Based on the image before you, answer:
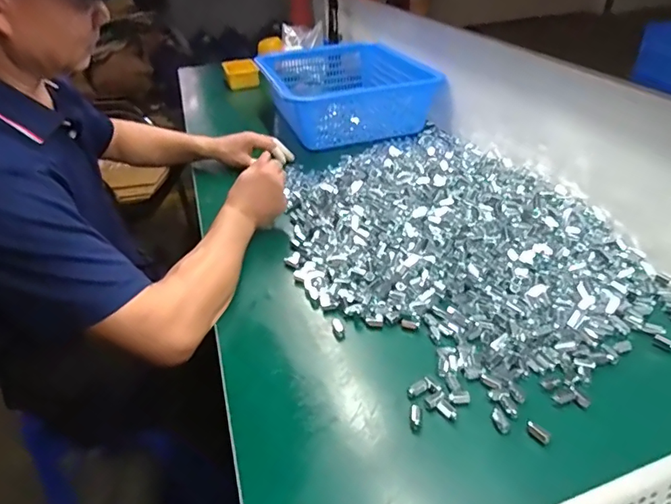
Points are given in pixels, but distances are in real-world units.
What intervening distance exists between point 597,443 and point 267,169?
54.6 centimetres

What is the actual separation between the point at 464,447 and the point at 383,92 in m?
0.767

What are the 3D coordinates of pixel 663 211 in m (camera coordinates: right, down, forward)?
(0.432, -0.053, 0.629)

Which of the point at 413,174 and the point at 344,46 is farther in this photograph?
the point at 344,46

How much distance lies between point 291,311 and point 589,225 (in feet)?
1.451

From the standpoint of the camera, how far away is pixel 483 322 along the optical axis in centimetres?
57.6

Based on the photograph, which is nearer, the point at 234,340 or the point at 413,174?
the point at 234,340

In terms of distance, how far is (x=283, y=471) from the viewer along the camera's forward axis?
17.66 inches

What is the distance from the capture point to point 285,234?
29.89 inches

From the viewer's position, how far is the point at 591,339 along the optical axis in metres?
0.549

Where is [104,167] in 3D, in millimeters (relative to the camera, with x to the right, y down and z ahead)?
(-831, -304, 1719)

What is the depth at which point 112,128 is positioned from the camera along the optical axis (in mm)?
961

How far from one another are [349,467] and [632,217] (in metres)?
0.521

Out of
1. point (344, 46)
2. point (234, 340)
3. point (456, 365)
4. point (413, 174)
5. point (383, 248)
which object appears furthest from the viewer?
point (344, 46)

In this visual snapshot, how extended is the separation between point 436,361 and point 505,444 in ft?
0.369

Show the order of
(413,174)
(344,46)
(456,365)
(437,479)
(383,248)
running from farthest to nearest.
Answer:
(344,46)
(413,174)
(383,248)
(456,365)
(437,479)

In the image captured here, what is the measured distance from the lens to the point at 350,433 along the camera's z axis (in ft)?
1.565

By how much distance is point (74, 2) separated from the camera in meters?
0.538

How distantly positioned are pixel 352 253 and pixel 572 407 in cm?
32.6

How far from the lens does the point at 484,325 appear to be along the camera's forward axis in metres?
0.573

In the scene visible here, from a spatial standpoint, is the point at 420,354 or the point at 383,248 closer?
the point at 420,354

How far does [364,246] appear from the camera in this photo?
67.7 cm

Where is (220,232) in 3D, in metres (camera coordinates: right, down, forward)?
(-0.163, -0.027, 0.676)
